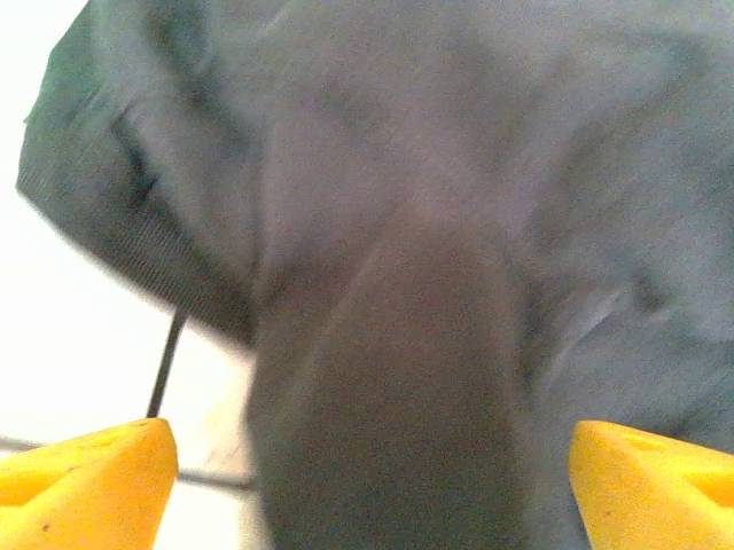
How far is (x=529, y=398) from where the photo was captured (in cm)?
13.6

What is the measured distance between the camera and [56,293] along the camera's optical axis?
143 millimetres

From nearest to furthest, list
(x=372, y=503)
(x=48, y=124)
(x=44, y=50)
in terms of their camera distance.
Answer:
1. (x=372, y=503)
2. (x=48, y=124)
3. (x=44, y=50)

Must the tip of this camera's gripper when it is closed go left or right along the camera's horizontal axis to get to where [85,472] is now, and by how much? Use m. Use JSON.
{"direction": "left", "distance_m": 0.044}

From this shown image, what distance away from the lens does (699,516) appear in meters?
0.06

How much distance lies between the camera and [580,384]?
142mm

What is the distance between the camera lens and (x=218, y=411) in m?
0.14

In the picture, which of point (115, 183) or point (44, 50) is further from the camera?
point (44, 50)

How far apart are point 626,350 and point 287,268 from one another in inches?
4.37

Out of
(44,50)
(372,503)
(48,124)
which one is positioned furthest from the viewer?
(44,50)

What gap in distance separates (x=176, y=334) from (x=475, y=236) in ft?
0.32

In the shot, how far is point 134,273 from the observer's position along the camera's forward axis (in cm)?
14.0

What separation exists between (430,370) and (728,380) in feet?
0.33

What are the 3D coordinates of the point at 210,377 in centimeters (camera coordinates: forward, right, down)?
(13.8, -4.7, 3.1)

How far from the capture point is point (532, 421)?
0.13 m

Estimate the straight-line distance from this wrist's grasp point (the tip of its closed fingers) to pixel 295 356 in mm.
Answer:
44

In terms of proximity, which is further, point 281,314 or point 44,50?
point 44,50

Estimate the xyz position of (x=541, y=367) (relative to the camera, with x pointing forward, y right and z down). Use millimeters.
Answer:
(139, 55, 28)

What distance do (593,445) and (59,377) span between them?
0.15 m

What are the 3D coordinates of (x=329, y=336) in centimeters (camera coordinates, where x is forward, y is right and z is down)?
(13.1, -1.0, 1.7)

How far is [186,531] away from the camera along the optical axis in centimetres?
12.9

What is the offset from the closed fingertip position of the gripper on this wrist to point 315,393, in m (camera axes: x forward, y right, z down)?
(0.033, -0.015, -0.002)

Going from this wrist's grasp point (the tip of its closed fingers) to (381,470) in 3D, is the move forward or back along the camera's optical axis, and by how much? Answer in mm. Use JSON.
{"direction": "forward", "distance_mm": 28}

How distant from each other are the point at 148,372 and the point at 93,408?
0.061 ft

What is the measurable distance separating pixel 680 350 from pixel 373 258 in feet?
0.34

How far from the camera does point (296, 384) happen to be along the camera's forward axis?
12.8 cm
